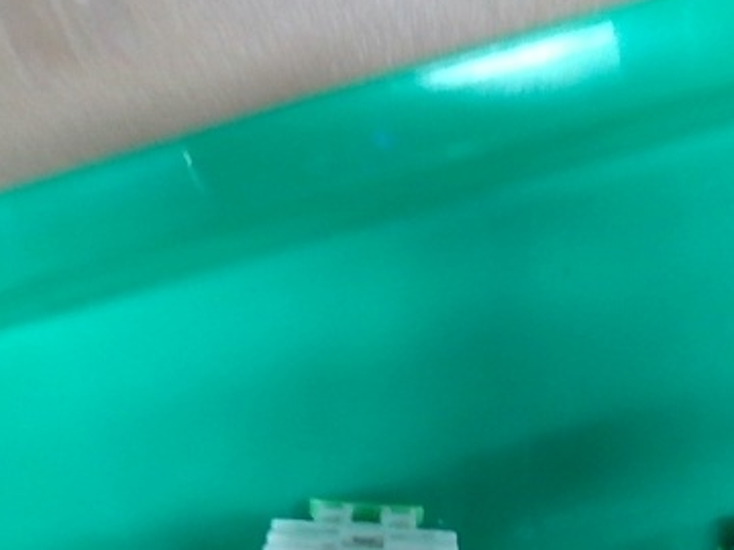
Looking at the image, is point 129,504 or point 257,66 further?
point 129,504

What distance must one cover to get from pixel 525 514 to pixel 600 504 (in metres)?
0.016

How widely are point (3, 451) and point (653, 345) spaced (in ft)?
0.435

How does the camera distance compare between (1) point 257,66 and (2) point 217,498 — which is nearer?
(1) point 257,66

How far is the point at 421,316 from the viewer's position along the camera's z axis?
150mm

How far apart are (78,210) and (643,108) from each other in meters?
0.099

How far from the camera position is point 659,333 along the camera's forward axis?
5.90 inches

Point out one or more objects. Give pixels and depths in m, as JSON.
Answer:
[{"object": "tray", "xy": [547, 263], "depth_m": 0.147}]

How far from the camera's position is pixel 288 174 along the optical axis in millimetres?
140

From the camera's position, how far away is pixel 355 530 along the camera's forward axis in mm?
153

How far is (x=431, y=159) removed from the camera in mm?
140

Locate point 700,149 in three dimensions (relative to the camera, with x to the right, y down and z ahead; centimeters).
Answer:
(5.9, -2.2, 14.0)

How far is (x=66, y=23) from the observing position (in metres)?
0.140

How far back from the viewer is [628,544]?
0.534 feet

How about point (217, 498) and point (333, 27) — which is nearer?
point (333, 27)

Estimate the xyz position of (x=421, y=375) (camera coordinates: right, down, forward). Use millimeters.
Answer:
(11, 20, 154)

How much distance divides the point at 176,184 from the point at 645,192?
0.083 meters

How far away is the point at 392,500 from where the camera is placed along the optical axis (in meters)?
0.162
